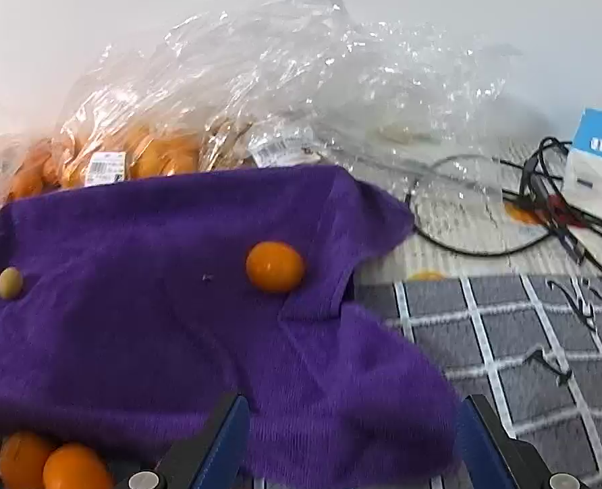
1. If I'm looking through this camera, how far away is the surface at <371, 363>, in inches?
Estimated at 7.1 in.
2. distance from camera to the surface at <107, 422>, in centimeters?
16.8 cm.
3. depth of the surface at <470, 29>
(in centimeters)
It's 36.3 cm away.
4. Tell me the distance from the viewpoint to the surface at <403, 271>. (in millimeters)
About 276 mm.
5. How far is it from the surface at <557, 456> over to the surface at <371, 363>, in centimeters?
Estimated: 10.8 cm.
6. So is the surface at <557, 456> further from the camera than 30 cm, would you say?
no
